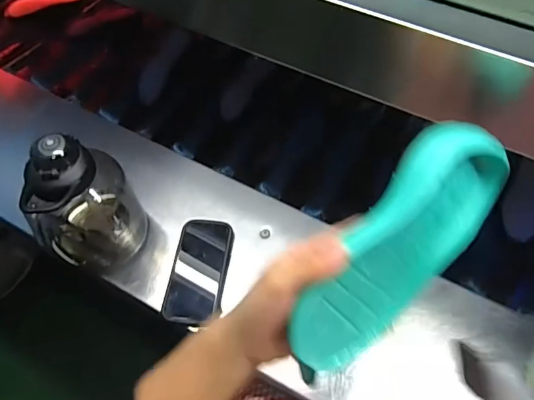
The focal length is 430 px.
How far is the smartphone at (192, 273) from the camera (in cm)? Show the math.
Opposite edges: (214, 221), (188, 326)
Actual span parallel to the image plane: about 16.7 cm
Span in the image = sqrt((214 - 188)^2 + (326 - 221)^2) = 108 px
Distance from the camera = focal length * actual span / span in the image = 430 * 16.7 / 108 = 66.5 cm
